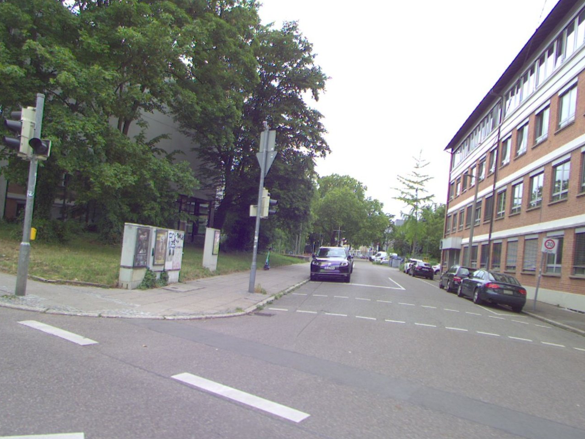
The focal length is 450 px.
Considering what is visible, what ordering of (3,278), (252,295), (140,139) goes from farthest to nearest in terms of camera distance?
1. (140,139)
2. (252,295)
3. (3,278)

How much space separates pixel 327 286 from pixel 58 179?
37.1ft

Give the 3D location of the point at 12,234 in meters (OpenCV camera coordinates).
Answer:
(-11.47, 0.60, 18.09)

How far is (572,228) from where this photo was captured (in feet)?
70.7

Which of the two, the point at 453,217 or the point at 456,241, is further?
the point at 453,217

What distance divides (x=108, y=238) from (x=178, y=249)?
9.28 metres

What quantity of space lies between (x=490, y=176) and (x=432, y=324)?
2943 cm

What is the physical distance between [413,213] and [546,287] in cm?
2914

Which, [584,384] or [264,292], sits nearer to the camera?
[584,384]

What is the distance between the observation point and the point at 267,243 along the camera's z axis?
134ft

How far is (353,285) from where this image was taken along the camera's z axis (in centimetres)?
2082

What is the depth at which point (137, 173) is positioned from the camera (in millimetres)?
15945

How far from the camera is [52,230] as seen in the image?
1621cm

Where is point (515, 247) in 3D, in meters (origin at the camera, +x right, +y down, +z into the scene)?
(14.43, 1.77, 29.45)

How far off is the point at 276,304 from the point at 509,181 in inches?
998

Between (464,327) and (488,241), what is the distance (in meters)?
27.0

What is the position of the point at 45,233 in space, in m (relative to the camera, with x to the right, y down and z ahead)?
(-8.64, 0.48, 15.41)

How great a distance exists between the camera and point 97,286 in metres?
9.82

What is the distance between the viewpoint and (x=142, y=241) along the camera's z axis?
34.9 feet

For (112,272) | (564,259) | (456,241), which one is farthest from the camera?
(456,241)

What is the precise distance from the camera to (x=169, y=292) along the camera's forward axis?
1094 centimetres

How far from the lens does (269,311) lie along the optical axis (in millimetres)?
10549
